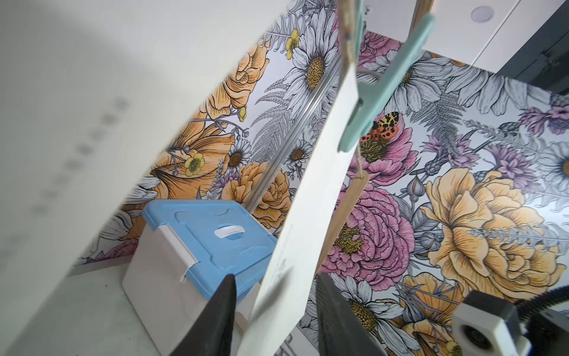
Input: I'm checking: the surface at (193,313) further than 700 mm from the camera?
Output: Nope
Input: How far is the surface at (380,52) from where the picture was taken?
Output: Around 741 mm
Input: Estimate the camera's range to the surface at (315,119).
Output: Around 809 mm
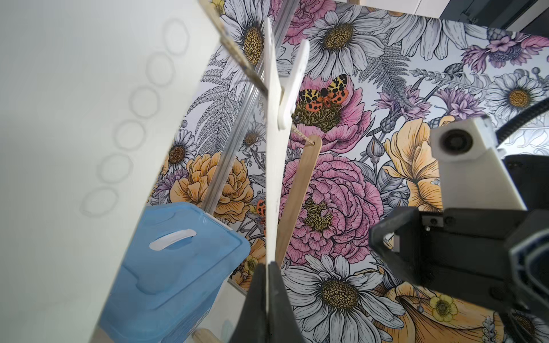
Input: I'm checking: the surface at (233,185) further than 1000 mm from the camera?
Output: Nope
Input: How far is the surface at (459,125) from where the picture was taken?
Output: Around 164 mm
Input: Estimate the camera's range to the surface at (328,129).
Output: Around 638 mm
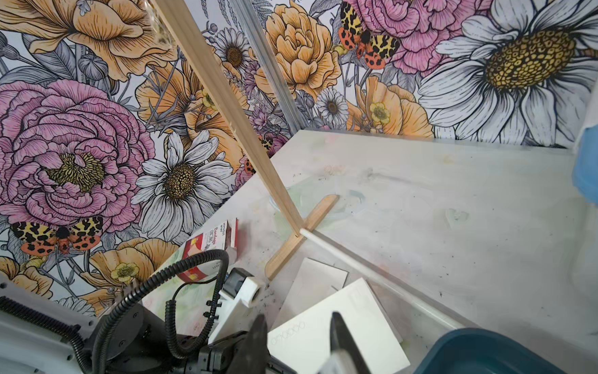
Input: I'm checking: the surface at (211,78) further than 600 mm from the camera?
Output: Nope
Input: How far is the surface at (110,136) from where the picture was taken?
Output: Around 550 mm
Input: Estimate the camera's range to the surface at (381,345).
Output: Around 304 mm
